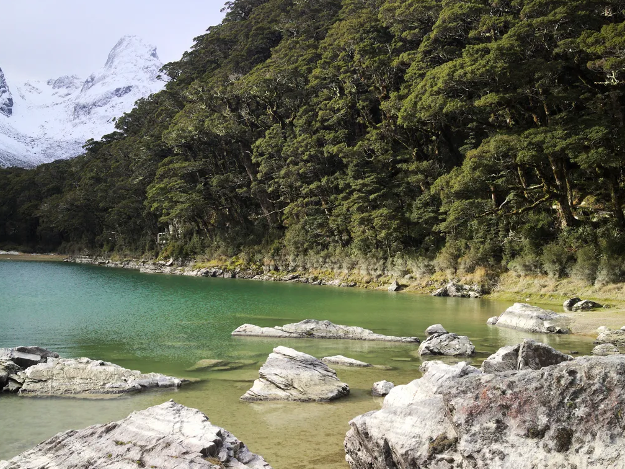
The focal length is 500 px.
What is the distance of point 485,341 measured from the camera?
14.9 metres

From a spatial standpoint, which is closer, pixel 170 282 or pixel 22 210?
pixel 170 282

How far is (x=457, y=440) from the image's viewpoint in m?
4.21

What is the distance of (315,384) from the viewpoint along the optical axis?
9.40 m

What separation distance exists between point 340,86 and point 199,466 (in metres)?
40.4

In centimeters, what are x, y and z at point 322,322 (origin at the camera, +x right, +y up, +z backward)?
(32, -294, -1679)

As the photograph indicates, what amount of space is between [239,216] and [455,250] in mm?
26432

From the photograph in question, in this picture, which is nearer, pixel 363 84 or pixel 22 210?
pixel 363 84

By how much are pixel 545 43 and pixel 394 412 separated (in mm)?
24891

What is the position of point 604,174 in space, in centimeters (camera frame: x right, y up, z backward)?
(1376, 282, -2387)

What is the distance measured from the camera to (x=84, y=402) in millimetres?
9354

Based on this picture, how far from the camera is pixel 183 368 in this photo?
12.1m

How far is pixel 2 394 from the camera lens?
32.7 feet

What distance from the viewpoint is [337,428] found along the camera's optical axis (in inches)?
301

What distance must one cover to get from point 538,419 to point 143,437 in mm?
3617

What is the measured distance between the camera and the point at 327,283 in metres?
36.7

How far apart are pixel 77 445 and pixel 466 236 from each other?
27.3 metres

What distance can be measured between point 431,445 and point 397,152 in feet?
109

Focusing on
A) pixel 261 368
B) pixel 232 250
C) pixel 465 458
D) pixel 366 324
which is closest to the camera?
pixel 465 458

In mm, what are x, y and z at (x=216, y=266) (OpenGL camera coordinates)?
(-9045, -3011, -47559)

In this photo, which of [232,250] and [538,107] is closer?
[538,107]

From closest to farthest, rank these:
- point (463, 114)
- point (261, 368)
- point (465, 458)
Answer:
point (465, 458), point (261, 368), point (463, 114)

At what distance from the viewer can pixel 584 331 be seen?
602 inches
